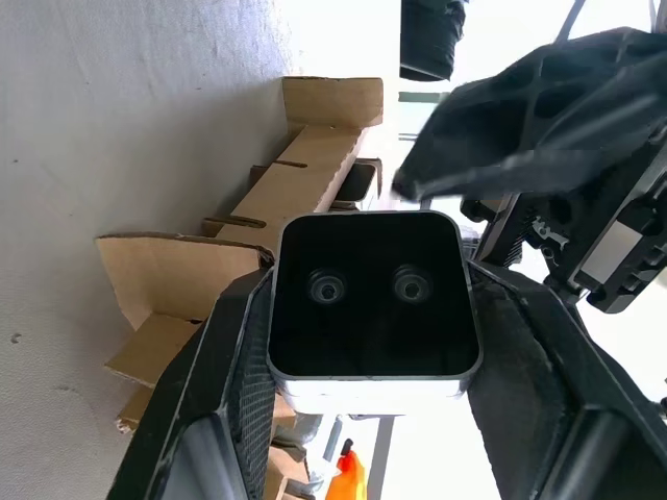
| Euclidean the tan slotted cardboard divider tray @ (303, 176)–the point at (332, 183) | 1.2 cm |
| the tan slotted cardboard divider tray @ (303, 176) depth (from camera) | 17.0 cm |
| farther item, the point at (332, 183) vs the point at (422, 266) | The point at (332, 183) |
